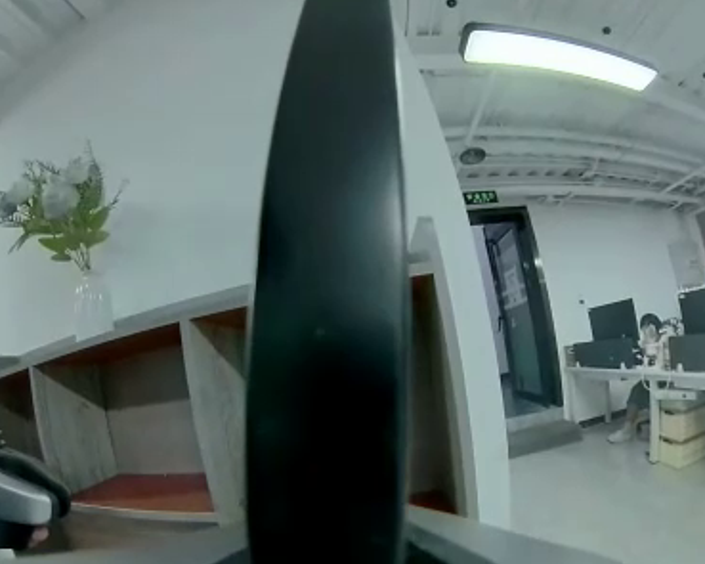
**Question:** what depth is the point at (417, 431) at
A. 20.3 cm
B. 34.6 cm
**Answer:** B

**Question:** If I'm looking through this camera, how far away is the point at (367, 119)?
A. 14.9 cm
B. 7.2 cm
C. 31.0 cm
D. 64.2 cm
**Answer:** B

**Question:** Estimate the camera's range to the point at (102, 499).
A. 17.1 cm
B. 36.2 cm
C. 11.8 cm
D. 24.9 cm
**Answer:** D

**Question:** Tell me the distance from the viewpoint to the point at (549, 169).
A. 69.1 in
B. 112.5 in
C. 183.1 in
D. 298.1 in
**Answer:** B

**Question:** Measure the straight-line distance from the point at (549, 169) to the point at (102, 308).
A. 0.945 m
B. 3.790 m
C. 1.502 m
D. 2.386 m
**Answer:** B

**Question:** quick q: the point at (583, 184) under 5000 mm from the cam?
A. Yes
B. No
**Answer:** A

